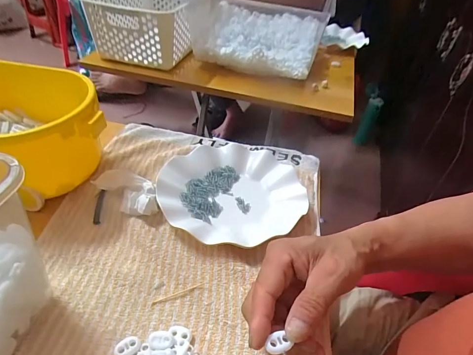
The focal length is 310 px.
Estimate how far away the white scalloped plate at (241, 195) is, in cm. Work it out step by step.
Edges: (155, 187), (309, 202)
Real span ≈ 20.6 cm
Apparent span = √((309 − 155)² + (202 − 187)²) = 155 px
Distance = focal length × real span / apparent span = 310 × 20.6 / 155 = 41.2 cm
